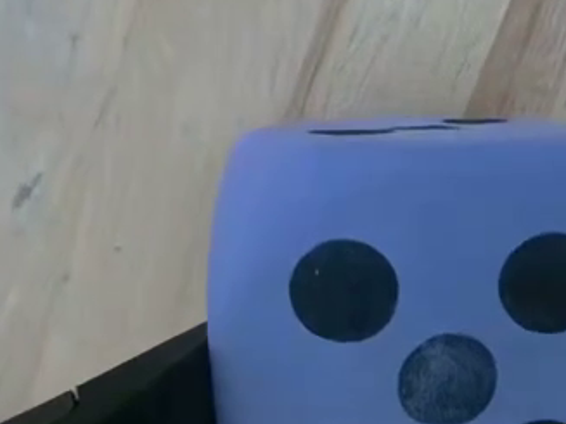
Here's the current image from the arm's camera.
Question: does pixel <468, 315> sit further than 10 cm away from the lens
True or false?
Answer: false

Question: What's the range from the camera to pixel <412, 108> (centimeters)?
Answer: 14.3 cm.

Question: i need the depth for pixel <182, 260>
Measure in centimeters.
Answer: About 16.5 cm.

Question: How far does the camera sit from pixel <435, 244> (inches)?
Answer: Looks like 3.0 in.

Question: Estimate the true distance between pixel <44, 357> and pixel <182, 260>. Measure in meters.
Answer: approx 0.055 m

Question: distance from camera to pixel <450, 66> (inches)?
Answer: Looks like 5.5 in.

